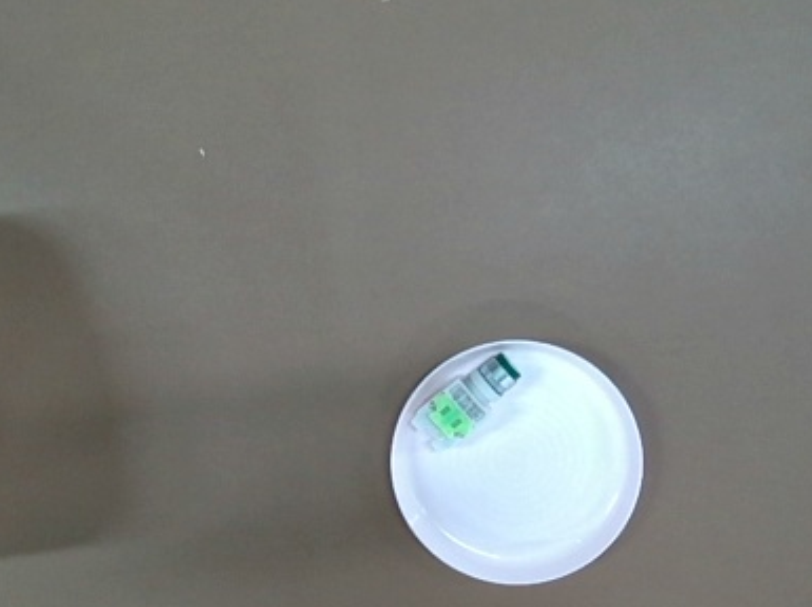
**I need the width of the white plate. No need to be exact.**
Somewhere near 185 mm.

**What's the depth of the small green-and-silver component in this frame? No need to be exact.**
Somewhere near 581 mm.

